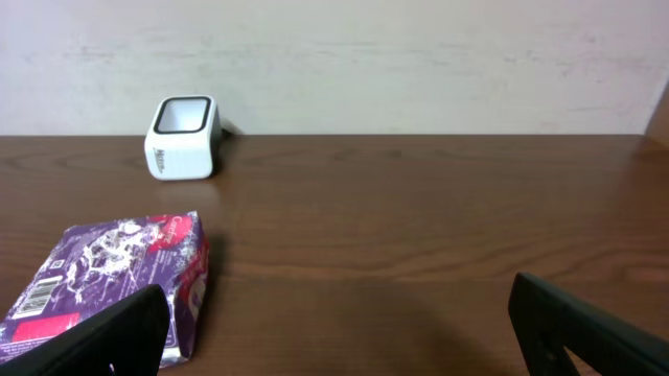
What is the depth gap between the gripper fingertips and the purple package, along the approach direction only? Round it. -> Approximately 15 cm.
Side offset from my fingertips to the purple package? Round it. -> I'd say 17 cm to the left.
